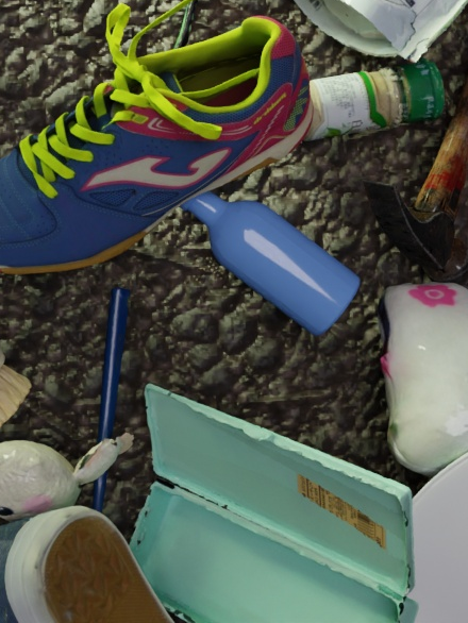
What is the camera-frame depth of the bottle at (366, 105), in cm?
64.6
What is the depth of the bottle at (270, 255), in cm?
62.1
